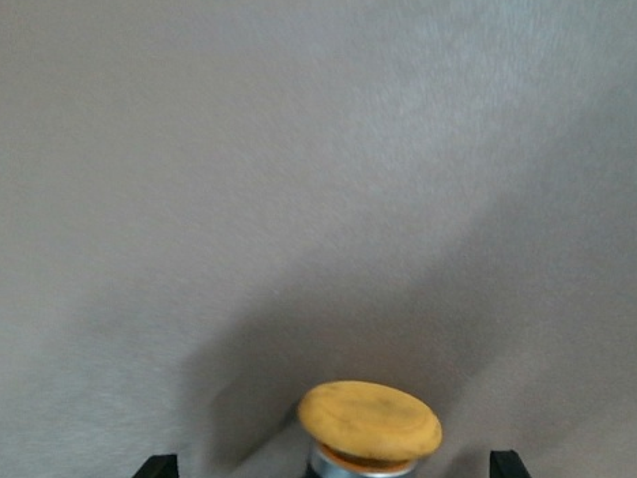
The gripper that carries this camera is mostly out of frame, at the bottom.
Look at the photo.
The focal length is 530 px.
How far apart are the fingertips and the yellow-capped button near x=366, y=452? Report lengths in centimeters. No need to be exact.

4

